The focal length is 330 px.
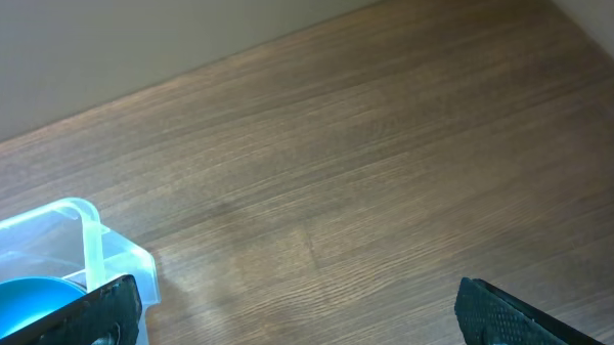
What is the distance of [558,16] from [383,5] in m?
0.26

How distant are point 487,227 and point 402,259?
10.5cm

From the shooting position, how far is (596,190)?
38.5cm

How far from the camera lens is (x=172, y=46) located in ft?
1.48

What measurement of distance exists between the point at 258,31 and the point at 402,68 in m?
0.22

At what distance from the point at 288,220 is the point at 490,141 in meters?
0.27

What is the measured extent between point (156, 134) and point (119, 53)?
0.370 ft

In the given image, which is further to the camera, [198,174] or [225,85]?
[225,85]

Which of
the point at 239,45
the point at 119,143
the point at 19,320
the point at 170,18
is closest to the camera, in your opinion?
the point at 19,320

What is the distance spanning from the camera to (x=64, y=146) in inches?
18.30

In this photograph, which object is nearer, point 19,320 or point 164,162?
point 19,320

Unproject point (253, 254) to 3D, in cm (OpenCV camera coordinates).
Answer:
(-6.2, 9.5, 38.6)

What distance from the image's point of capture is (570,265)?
0.35m

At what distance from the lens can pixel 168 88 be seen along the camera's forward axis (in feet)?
1.61

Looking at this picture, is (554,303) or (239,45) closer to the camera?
(554,303)

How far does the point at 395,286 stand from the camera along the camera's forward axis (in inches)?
14.20

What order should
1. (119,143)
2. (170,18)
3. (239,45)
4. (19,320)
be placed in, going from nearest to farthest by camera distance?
(19,320) < (170,18) < (119,143) < (239,45)

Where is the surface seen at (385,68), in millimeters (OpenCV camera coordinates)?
(113, -150, 477)

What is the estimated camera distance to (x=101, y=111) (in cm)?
48.4

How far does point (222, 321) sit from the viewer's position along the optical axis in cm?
36.0

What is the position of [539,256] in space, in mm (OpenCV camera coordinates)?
(255, 92, 361)

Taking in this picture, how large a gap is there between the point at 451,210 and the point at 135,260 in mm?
361

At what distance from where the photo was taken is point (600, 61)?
17.92 inches
